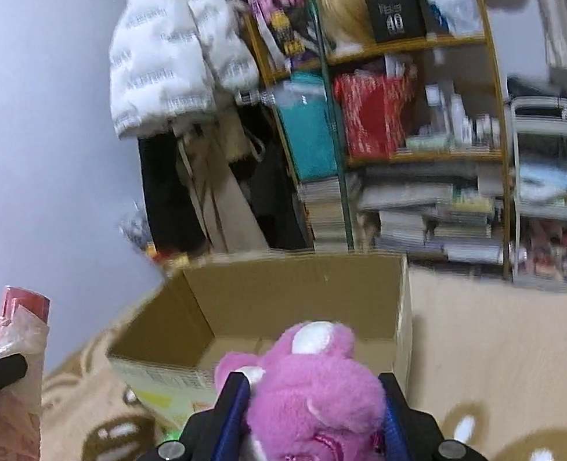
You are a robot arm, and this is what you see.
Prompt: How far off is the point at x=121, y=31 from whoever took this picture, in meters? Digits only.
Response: 0.882

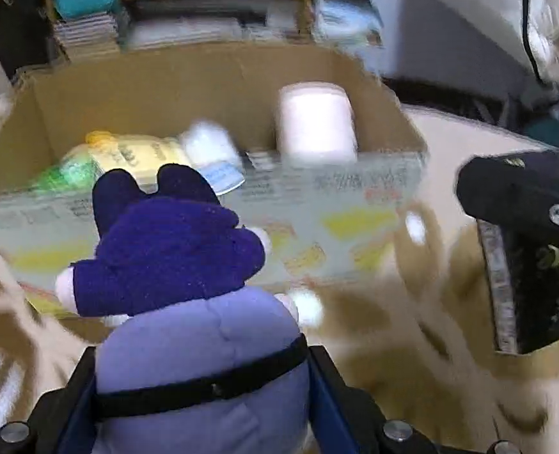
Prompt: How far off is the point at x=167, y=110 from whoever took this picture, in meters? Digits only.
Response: 0.292

